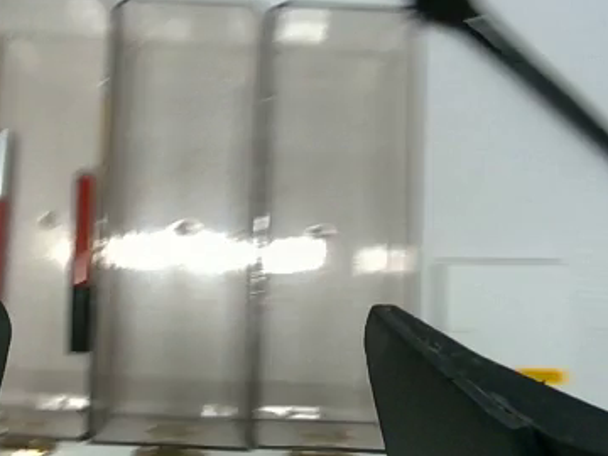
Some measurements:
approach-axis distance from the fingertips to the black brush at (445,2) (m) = 0.273
